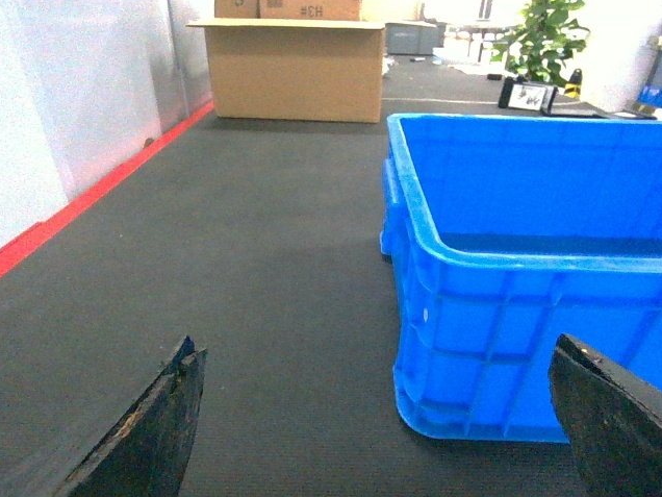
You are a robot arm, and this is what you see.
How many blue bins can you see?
I can see one blue bin.

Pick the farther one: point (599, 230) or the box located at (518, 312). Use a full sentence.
Of the two, point (599, 230) and the box located at (518, 312), the farther is point (599, 230).

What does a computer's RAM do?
Temporarily holds data in use

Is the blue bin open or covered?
Open at the top

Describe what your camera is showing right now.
I see a dark flat surface with a large blue plastic bin on the right and the dark tips of my gripper at the lower edges. Cardboard boxes stand at the back, with some green leaves behind on the right. A red strip runs along the left side next to a pale wall.

